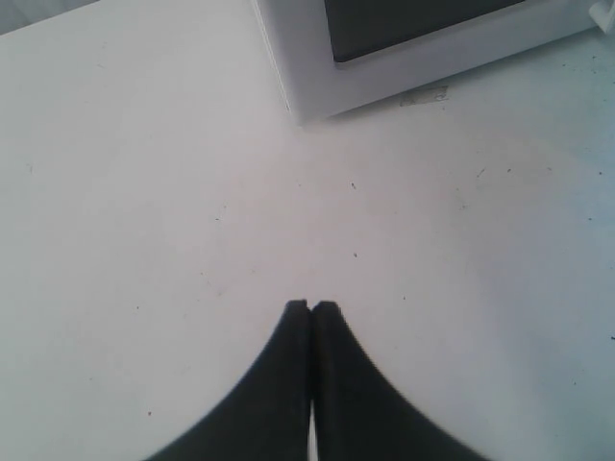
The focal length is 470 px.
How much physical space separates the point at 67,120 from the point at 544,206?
1.819ft

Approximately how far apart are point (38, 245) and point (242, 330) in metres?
0.256

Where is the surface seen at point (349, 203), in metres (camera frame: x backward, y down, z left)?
(-0.469, -0.006, -0.043)

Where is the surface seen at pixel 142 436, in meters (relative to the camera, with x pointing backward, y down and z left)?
(-0.388, 0.185, 0.132)

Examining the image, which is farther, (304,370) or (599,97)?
(599,97)

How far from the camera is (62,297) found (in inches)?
18.54

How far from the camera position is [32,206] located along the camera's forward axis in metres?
0.540

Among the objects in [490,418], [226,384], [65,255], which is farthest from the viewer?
[65,255]

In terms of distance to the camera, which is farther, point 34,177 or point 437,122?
point 34,177

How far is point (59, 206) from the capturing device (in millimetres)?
533

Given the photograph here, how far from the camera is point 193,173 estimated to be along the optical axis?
0.524 m

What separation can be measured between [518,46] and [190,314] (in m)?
0.427

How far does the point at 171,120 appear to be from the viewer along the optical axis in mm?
571

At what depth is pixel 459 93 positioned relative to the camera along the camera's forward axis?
0.517 meters

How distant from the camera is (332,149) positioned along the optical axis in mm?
508

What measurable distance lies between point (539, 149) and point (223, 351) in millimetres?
353

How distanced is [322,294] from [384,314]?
5.8 cm

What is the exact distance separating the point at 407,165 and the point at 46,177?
41.5 cm

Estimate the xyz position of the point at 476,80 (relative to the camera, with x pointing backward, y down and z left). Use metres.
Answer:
(-0.523, -0.142, -0.187)

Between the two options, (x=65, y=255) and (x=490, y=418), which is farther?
(x=65, y=255)

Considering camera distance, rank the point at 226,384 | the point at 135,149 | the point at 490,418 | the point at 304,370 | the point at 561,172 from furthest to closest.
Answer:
the point at 135,149
the point at 561,172
the point at 226,384
the point at 490,418
the point at 304,370

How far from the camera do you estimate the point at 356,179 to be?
48.3 centimetres

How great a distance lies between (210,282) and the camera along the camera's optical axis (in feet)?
1.478
